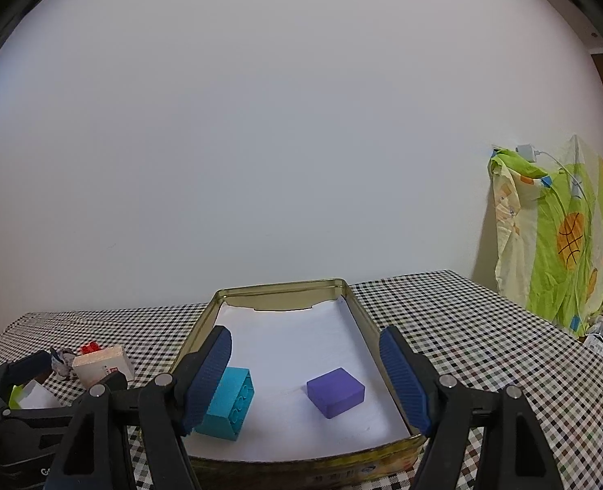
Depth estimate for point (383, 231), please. Somewhere near 465 millimetres.
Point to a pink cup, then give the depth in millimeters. No pink cup in view, so I can't say.
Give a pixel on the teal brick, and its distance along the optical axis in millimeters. (230, 406), 157 millimetres
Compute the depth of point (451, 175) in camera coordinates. Looks like 460 millimetres.
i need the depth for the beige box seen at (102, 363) The depth is 191 millimetres.
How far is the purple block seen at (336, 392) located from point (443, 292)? Around 331 millimetres, point to point.
